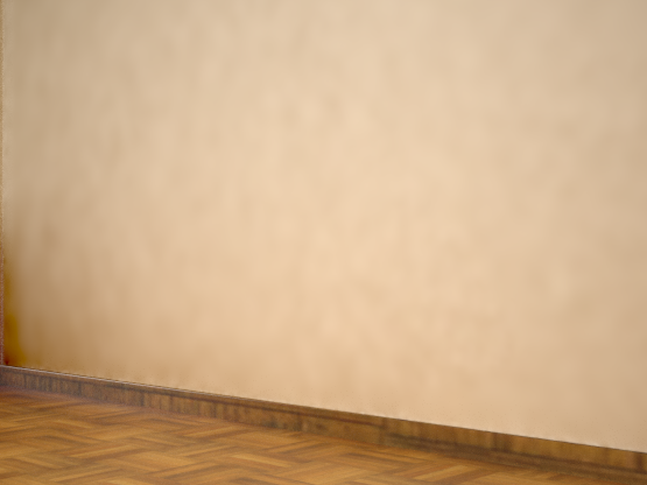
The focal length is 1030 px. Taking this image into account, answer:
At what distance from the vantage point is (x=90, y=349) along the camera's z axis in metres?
4.84

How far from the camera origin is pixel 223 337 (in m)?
4.25

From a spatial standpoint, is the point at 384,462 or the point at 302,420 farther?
the point at 302,420

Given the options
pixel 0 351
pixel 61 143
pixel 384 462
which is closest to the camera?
pixel 384 462

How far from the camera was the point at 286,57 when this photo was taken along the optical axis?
402 centimetres

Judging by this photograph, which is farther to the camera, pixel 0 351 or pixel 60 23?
pixel 0 351

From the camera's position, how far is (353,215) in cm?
381

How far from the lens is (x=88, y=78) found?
485 cm

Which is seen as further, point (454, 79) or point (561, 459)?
point (454, 79)

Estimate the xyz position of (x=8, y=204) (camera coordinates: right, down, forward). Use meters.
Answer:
(-1.66, -0.20, 5.30)

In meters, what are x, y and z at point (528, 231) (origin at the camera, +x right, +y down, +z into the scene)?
(0.65, -0.04, 3.36)

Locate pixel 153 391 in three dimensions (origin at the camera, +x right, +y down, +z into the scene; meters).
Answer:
(-0.75, 0.66, 4.53)

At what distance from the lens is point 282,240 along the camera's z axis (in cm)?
404

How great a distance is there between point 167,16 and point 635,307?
2.39 m

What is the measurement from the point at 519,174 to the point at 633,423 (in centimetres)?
83

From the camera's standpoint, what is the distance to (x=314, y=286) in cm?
394

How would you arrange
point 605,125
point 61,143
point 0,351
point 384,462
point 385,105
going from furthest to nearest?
point 0,351 > point 61,143 > point 385,105 > point 384,462 > point 605,125

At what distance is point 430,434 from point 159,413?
1.32m

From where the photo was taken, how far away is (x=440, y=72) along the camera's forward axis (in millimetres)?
3564

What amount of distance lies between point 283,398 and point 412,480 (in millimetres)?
973

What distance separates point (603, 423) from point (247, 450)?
1173 mm

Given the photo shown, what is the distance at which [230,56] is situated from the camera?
13.9ft

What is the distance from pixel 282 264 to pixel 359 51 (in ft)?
2.87
